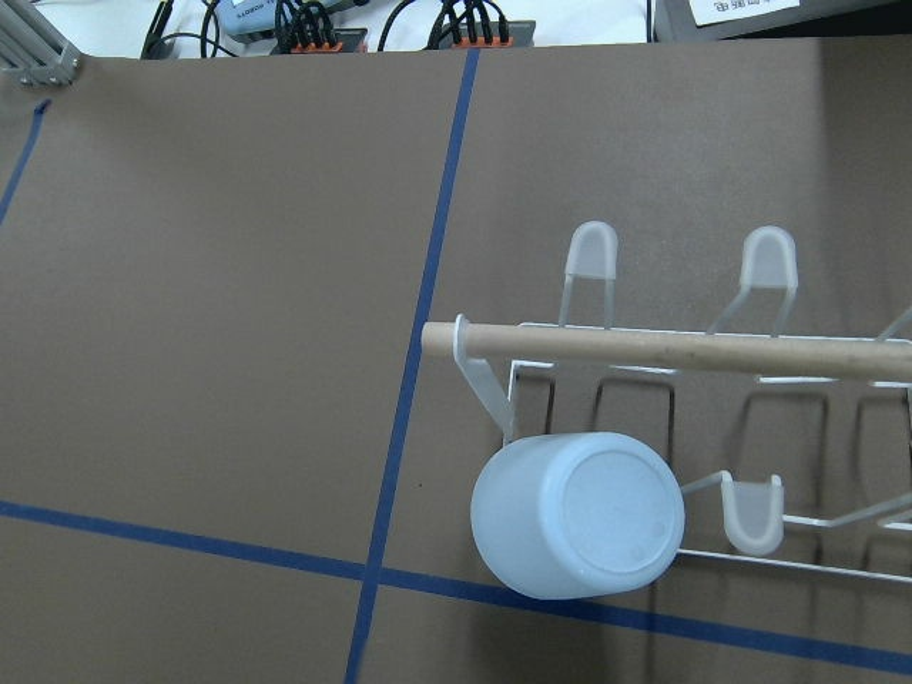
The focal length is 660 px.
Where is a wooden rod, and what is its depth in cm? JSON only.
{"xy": [852, 359], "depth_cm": 22.2}
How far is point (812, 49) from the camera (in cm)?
46.2
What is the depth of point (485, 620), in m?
0.381
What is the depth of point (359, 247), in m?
0.485
